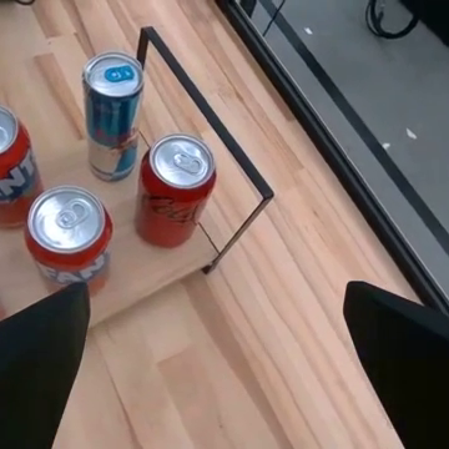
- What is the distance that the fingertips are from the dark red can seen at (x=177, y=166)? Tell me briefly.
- Roughly 0.235 meters.
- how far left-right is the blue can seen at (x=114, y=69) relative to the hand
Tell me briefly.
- 0.073 meters to the left, roughly.
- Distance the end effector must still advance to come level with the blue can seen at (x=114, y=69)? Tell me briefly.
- 0.282 meters in the pointing direction.
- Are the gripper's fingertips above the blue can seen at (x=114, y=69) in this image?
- No.
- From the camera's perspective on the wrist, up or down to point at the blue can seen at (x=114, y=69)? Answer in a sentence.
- I'd say up.
